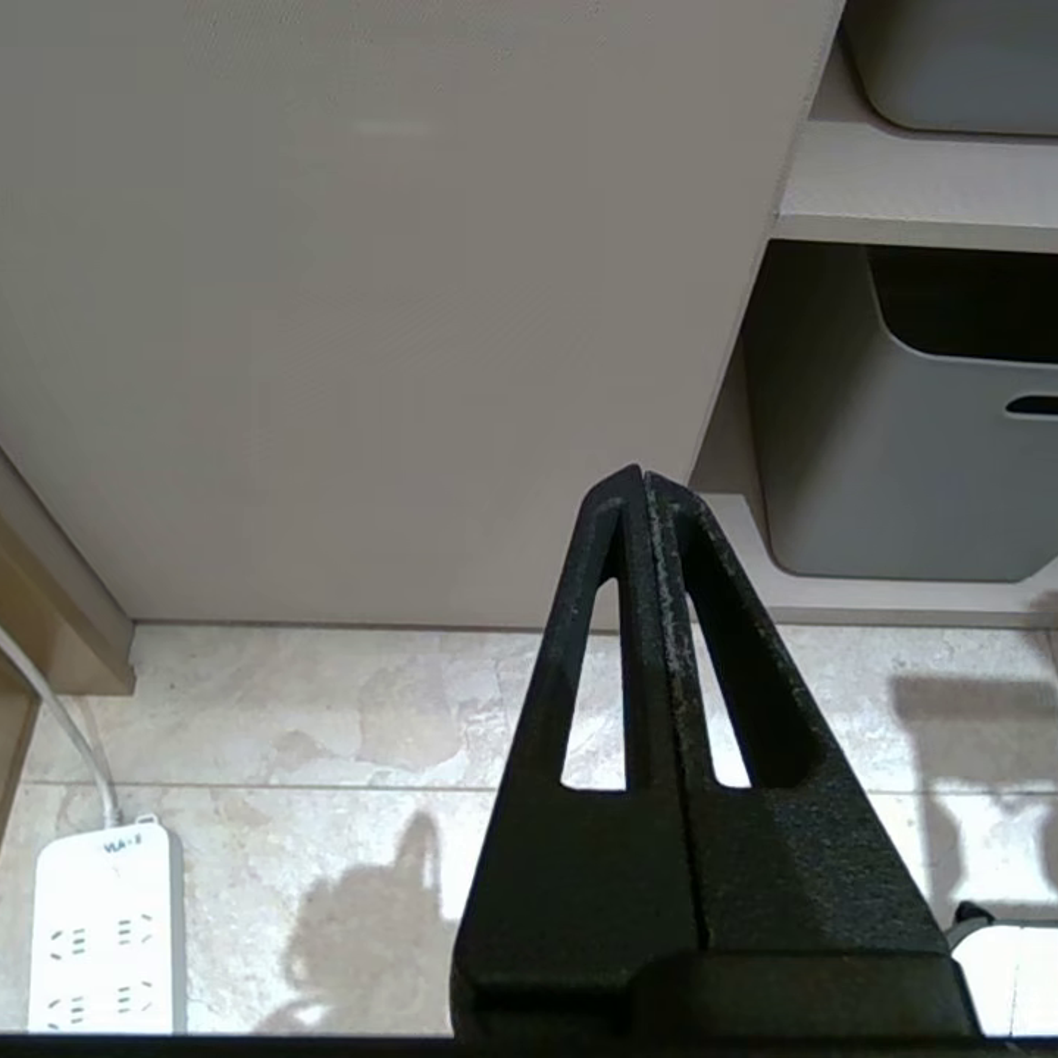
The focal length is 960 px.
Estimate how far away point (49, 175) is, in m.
0.396
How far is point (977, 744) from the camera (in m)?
0.805
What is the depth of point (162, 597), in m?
0.752
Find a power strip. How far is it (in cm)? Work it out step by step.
Position in the image: (106, 942)
Edges: (33, 925), (181, 925)
Apparent size = 181 − 33 = 148 px
Physical size ≈ 10.6 cm
Depth = focal length × physical size ÷ apparent size = 960 × 10.6 ÷ 148 = 68.8 cm
